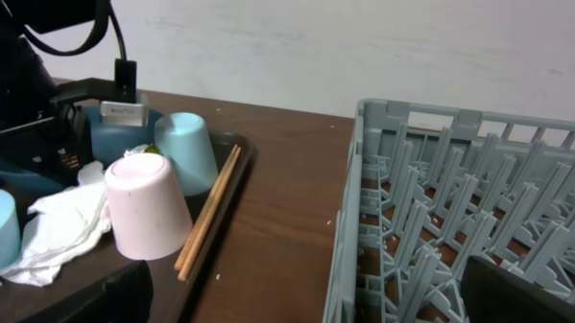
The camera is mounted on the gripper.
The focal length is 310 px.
<question>What lateral offset do the fingertips have to make up to be aligned with the small pale blue bowl at pixel (x=182, y=140)? [meters] A rough figure will do. Tell me briefly.</question>
<answer>Probably 0.14 meters to the left.</answer>
<question>What horizontal-and-vertical displacement aligns the gripper with the black tray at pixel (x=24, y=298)? [meters] A rough figure will do. Answer in a sentence.</question>
<answer>Shift it 0.23 meters to the left and 0.13 meters down.</answer>
<question>How far ahead of the fingertips is the small pale blue bowl at pixel (x=182, y=140), measured along the gripper's pointing direction? [meters] A rough figure will do. Tell me briefly.</question>
<answer>Close to 0.25 meters.</answer>
<question>Range to the black tray? [meters] A rough figure will do. Answer in a sentence.</question>
<answer>The black tray sits about 0.26 meters away.</answer>
